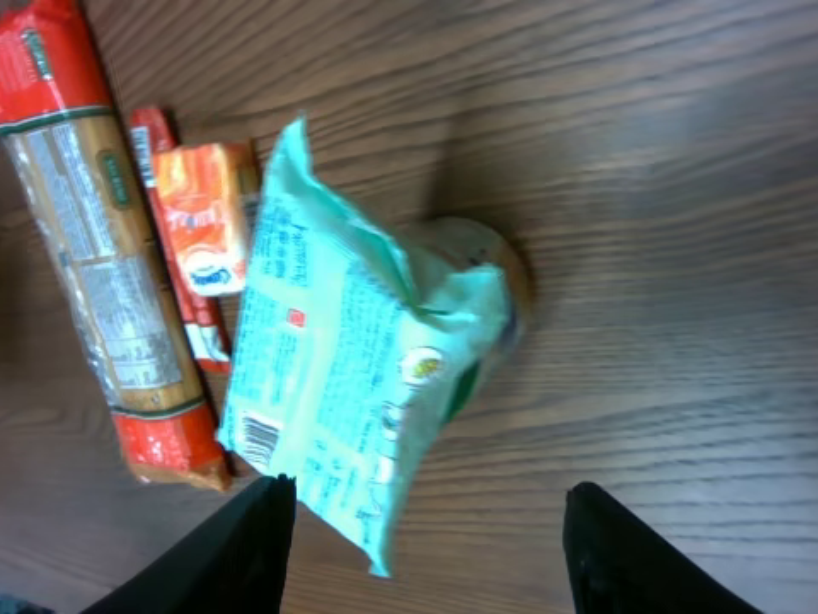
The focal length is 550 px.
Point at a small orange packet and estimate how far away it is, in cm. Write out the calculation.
Position in the image: (207, 179)
Opposite edges: (200, 146), (223, 294)
Size in the image = √((223 − 200)² + (294 − 146)²) = 150 px
True size ≈ 7.4 cm
Depth = focal length × true size / size in the image = 550 × 7.4 / 150 = 27.1 cm
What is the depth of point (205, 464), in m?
0.357
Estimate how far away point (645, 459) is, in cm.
23.5
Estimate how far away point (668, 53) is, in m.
0.184
